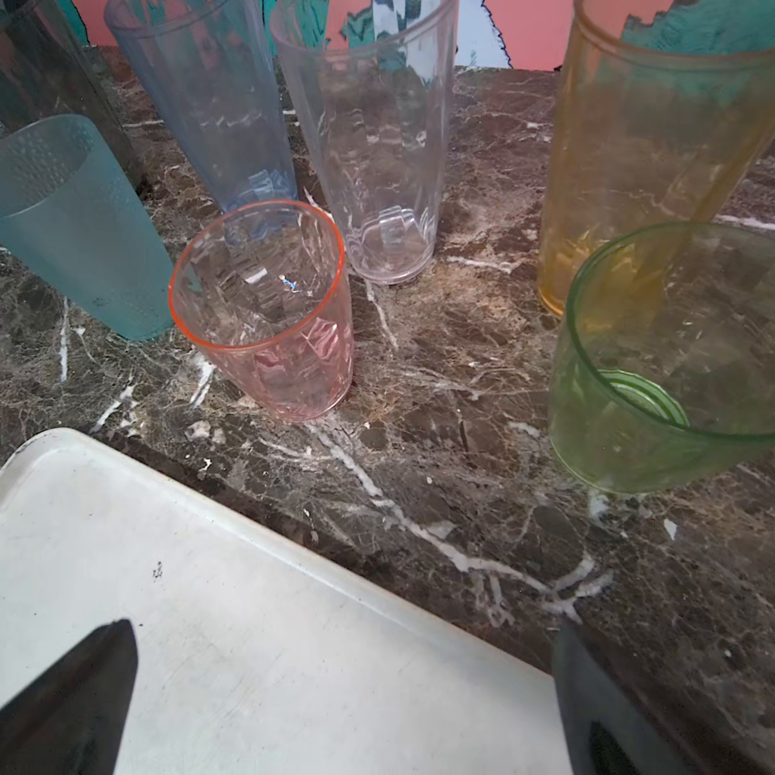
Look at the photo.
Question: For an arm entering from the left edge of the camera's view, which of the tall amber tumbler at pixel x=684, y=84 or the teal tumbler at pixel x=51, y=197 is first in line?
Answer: The teal tumbler.

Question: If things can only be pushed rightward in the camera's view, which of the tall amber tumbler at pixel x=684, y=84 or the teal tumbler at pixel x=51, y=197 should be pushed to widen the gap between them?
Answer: The tall amber tumbler.

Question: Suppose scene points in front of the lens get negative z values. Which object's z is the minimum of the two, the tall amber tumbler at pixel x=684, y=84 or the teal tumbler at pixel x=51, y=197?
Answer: The teal tumbler.

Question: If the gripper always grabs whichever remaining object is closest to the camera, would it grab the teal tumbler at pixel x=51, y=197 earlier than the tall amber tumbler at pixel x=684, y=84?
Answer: No.

